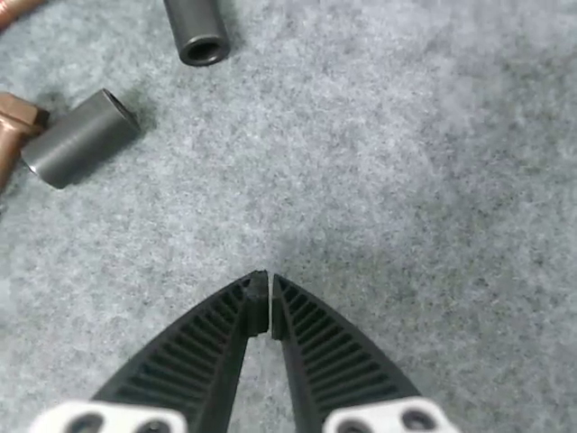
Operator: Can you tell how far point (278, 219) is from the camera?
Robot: 14.1 centimetres.
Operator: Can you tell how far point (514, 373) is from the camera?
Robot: 13.3 centimetres.
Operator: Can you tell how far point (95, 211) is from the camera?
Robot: 14.4 centimetres.
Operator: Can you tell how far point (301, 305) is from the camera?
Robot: 11.8 centimetres.
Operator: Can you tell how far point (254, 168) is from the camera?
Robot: 14.3 centimetres.
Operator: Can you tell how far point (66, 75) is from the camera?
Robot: 14.9 centimetres.
